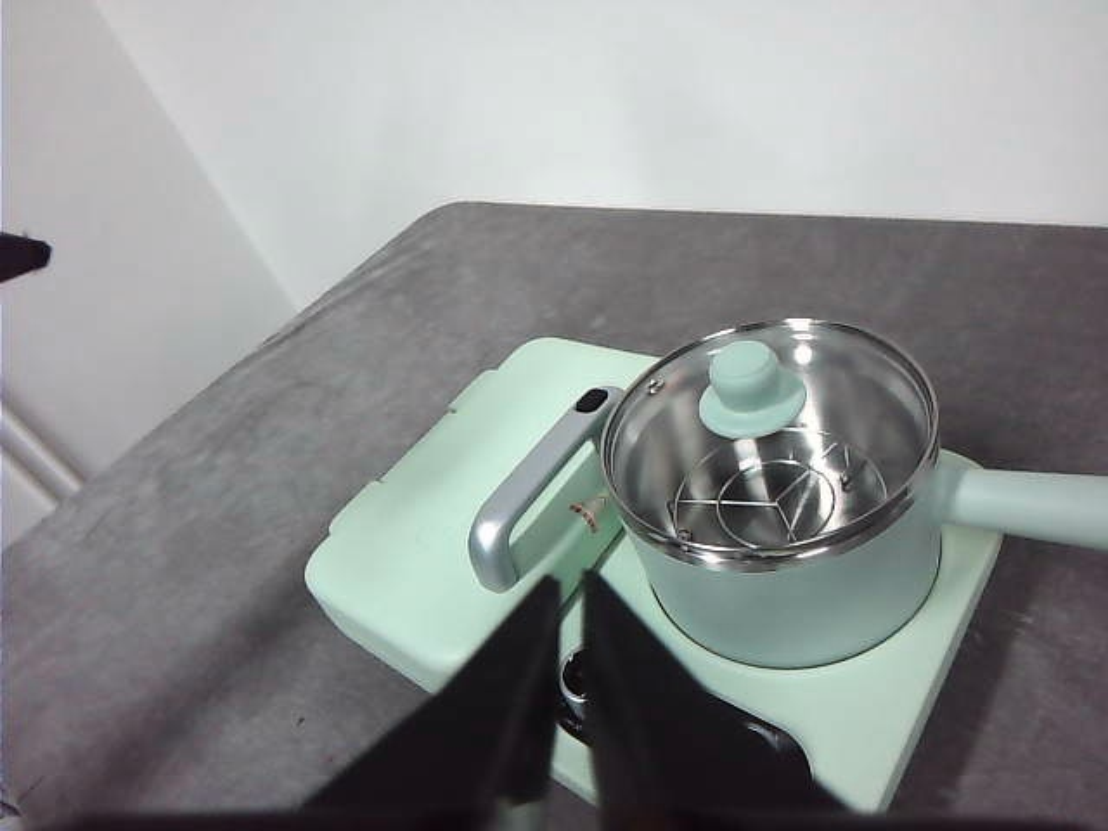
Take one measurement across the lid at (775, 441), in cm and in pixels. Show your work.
Actual span ≈ 15.2 cm
Endpoints: (612, 487), (934, 398)
Span in pixels = √((934 − 612)² + (487 − 398)²) = 334 px
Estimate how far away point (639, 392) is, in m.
0.412
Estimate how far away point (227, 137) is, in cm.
139.4
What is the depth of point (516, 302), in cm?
84.0
